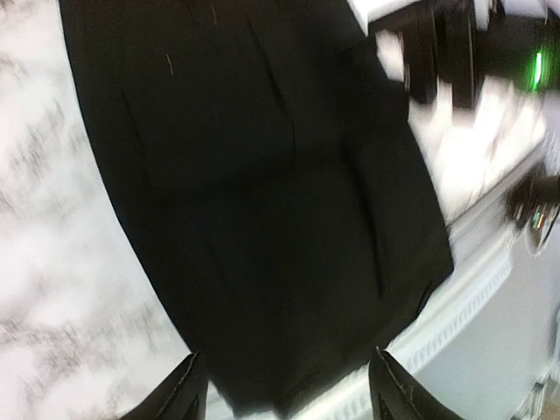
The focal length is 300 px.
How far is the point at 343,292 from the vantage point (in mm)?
234

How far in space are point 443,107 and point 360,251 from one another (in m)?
0.205

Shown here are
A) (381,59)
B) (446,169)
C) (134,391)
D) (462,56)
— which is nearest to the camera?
(462,56)

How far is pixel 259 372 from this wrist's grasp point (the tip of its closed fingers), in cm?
13.5

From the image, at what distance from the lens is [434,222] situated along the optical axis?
0.908 feet

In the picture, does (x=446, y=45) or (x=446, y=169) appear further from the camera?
(x=446, y=169)

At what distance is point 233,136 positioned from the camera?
0.204 metres

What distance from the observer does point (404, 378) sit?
0.231 feet

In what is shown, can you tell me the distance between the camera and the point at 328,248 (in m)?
0.230

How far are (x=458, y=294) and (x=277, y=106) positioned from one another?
288 mm

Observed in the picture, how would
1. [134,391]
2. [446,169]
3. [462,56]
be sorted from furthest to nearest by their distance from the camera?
1. [446,169]
2. [134,391]
3. [462,56]

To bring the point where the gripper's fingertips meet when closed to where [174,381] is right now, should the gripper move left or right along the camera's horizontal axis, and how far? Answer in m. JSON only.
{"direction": "left", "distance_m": 0.033}

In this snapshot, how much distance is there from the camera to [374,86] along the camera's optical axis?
0.251 m

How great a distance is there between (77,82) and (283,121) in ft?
0.543

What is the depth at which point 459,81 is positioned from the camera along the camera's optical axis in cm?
13.0

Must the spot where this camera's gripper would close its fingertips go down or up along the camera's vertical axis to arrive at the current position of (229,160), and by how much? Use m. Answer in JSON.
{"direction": "up", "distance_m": 0.092}

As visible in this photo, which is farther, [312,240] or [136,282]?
[312,240]

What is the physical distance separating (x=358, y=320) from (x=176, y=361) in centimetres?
15.3

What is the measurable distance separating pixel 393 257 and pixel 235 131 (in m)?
0.172

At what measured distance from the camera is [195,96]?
19.6 cm

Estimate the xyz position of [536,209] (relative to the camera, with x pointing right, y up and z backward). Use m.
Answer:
(0.402, 0.010, -0.354)

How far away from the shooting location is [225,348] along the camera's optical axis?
19.9cm

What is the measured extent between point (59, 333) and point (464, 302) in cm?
41.1

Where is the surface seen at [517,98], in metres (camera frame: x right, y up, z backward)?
(0.405, 0.205, -0.377)

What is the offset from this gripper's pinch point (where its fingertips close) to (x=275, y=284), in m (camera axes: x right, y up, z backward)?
(-0.009, 0.002, -0.121)

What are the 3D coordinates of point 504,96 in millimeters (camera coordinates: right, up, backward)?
(352, 191, -358)

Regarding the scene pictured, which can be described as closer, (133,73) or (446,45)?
(446,45)
